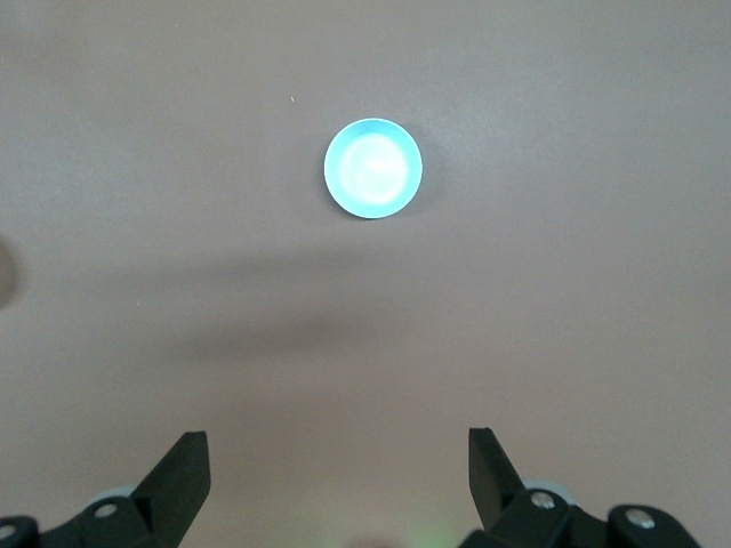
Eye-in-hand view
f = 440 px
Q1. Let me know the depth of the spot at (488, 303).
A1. 61.1 cm

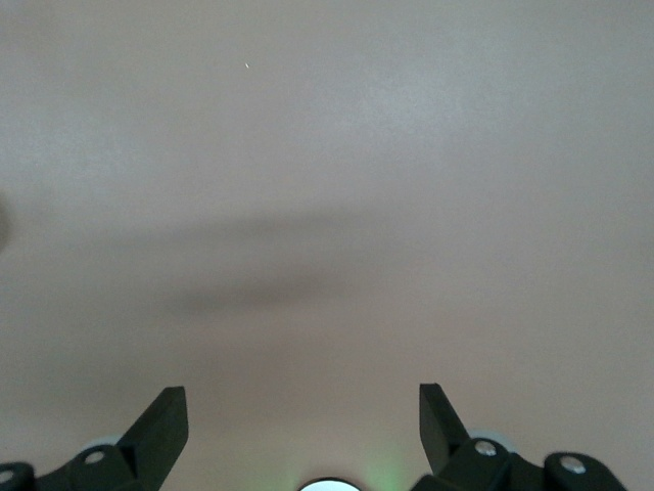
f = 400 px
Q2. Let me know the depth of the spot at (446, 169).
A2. 56.0 cm

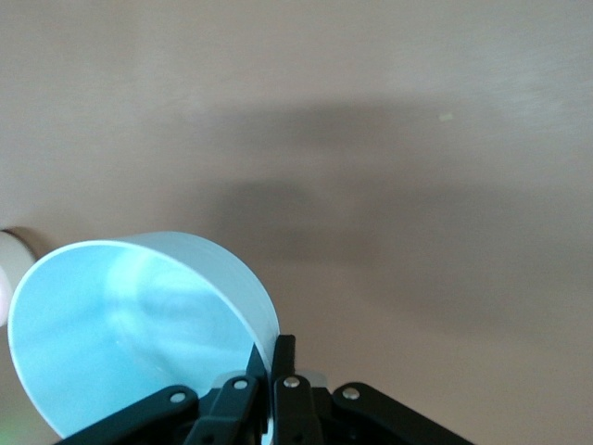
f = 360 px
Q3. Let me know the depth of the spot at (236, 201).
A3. 32.1 cm

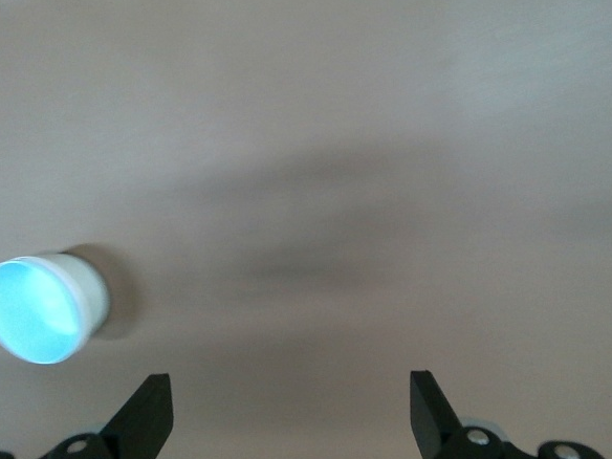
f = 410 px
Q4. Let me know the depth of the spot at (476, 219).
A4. 34.4 cm

